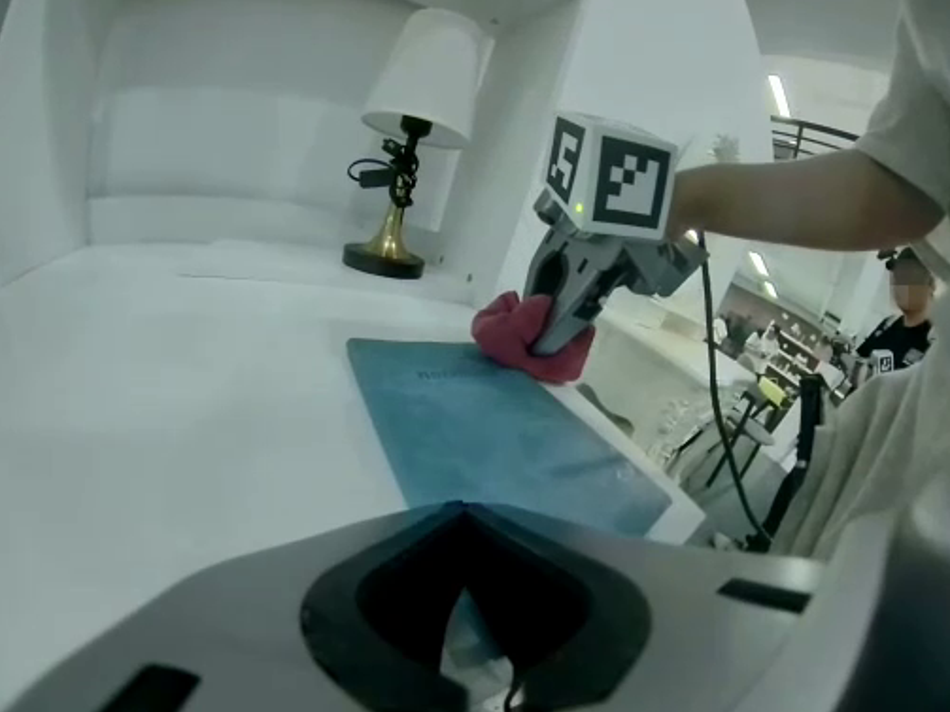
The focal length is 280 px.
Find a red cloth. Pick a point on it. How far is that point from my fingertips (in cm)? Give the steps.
Where the fingertips would meet: at (479, 491), depth ≈ 11.0 cm
Red cloth: at (507, 327), depth ≈ 24.0 cm
Forward = object depth − fingertip depth = 24.0 − 11.0 = 13.0 cm
Right of the fingertips ≈ 3.3 cm
Down from the fingertips ≈ -8.2 cm
Total distance = √(forward² + right² + down²) = √(13.0² + 3.3² + (-8.2)²) = 15.7 cm
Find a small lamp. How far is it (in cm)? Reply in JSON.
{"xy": [422, 97], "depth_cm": 26.9}
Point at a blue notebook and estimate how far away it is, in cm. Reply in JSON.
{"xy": [469, 429], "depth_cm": 17.6}
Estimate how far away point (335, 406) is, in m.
0.166
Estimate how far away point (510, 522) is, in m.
0.091
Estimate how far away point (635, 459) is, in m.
0.201
